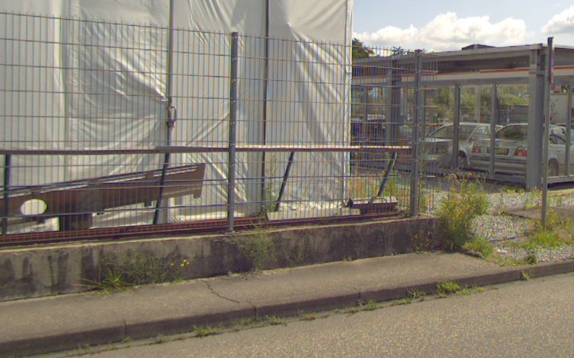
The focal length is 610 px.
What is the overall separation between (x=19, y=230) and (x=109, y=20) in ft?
6.33

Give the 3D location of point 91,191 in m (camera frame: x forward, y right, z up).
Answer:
(5.85, -1.80, -0.10)

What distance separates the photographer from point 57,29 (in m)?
5.93

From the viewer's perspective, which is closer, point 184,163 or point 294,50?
point 184,163

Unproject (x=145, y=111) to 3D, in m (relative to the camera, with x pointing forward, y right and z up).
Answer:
(6.59, -1.49, 0.69)

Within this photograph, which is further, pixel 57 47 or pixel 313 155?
pixel 313 155

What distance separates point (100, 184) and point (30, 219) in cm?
79

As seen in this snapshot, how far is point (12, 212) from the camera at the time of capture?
208 inches

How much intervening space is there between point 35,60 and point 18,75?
0.67 ft

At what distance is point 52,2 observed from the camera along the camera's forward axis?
19.3ft

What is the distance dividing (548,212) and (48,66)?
6256 mm

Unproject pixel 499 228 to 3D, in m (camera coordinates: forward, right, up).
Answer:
(7.75, 2.76, -0.63)

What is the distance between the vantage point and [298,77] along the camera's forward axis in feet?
24.8

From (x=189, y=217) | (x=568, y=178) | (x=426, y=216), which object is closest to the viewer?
(x=189, y=217)

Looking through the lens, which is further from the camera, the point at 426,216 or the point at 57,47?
the point at 426,216

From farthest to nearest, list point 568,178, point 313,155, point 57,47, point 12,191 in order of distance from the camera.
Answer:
point 568,178, point 313,155, point 57,47, point 12,191

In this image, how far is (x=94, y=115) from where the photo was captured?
6296mm

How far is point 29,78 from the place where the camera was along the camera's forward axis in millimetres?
5807

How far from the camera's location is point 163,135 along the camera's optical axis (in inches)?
263

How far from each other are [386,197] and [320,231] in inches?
43.6

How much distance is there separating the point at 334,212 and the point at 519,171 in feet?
22.9

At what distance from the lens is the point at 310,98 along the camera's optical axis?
7.69 m

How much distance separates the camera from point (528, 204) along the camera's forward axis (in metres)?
9.28
